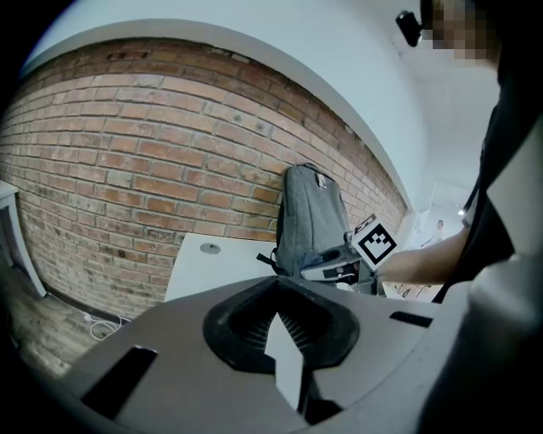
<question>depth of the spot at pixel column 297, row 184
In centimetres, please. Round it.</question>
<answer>39 centimetres</answer>
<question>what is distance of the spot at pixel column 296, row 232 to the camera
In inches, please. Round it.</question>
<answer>13 inches</answer>
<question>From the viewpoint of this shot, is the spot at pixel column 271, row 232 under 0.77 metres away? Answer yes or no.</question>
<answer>Yes</answer>
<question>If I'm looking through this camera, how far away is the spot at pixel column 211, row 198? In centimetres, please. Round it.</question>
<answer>42 centimetres</answer>
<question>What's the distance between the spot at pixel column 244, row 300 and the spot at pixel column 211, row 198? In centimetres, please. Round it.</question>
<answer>42 centimetres</answer>
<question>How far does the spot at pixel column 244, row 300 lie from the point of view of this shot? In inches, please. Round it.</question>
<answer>3 inches</answer>
